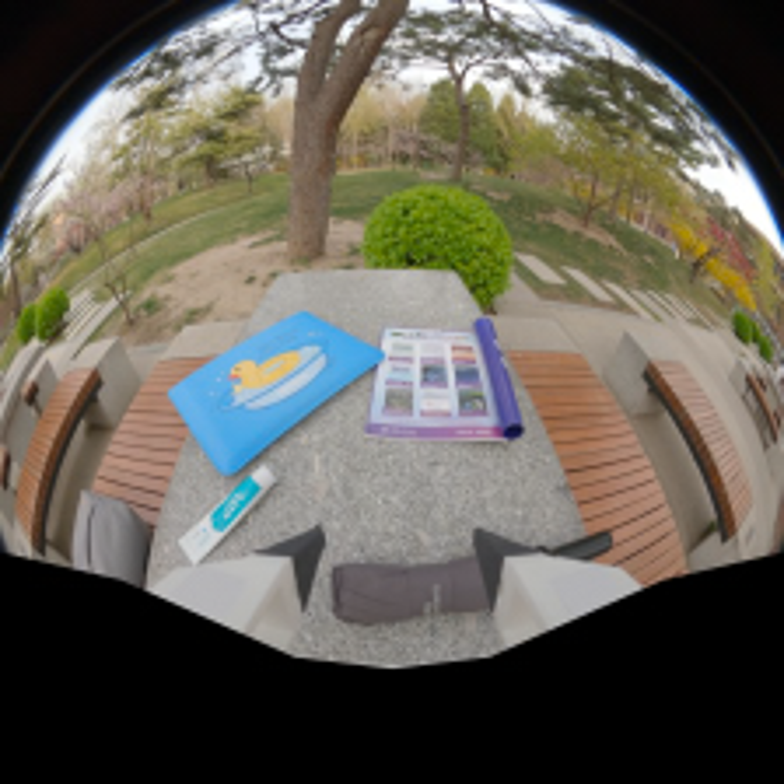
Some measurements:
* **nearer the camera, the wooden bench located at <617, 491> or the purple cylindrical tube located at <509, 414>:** purple cylindrical tube
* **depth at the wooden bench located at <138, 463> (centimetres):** 72.4
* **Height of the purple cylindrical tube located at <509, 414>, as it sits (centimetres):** 4.6
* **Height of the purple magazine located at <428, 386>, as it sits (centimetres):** 4.3
